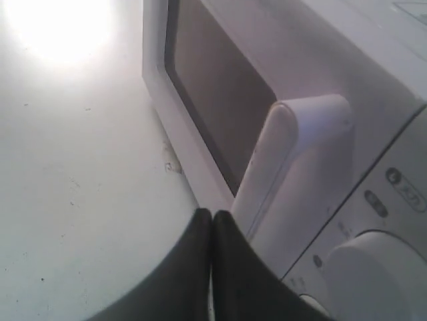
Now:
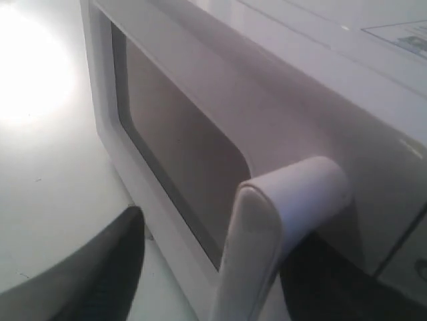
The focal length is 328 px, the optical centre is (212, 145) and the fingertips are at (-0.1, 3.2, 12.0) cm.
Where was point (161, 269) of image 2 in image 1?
[185, 194]
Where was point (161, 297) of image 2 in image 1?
[179, 212]
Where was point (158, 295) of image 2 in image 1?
[177, 211]
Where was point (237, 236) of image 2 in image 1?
[266, 139]
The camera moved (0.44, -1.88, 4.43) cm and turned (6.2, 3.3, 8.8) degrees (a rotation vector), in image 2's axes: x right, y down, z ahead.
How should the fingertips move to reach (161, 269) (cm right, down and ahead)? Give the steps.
In image 1: (185, 194)
Lens distortion: small
Without the rotation = (185, 194) rotated by (-6.2, -3.3, -8.8) degrees = (176, 236)
Parallax in y = 236 − 269 = -33 px
Pixels from centre = 236 − 145 = 91 px
Depth = (focal length × move down − pixels from centre × move ahead) ÷ parallax = (328 × (-1.88) − 91 × 4.43) ÷ (-33) = (-616.64 − 403.13) ÷ (-33) = -1019.77 ÷ (-33) = 30.9 cm
Right of the camera ≈ -4.8 cm
Down from the camera ≈ 11.5 cm
From the fingertips = (right, down, depth) − fingertips = (-4.8, 11.5, 30.9) − (-0.1, 3.2, 12.0) = (-4.7, 8.3, 18.9) cm
Is that point where the fingertips would close? no
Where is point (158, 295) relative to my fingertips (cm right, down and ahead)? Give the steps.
In image 1: (177, 211)
Lens distortion: small
Without the rotation = (177, 211) rotated by (-6.2, -3.3, -8.8) degrees = (170, 256)
Parallax in y = 256 − 295 = -39 px
Pixels from centre = 256 − 145 = 111 px
Depth = (focal length × move down − pixels from centre × move ahead) ÷ parallax = (328 × (-1.88) − 111 × 4.43) ÷ (-39) = (-616.64 − 491.73) ÷ (-39) = -1108.37 ÷ (-39) = 28.4 cm
Right of the camera ≈ -4.6 cm
Down from the camera ≈ 12.9 cm
From the fingertips = (right, down, depth) − fingertips = (-4.6, 12.9, 28.4) − (-0.1, 3.2, 12.0) = (-4.5, 9.7, 16.4) cm
Is that point where the fingertips would close? no
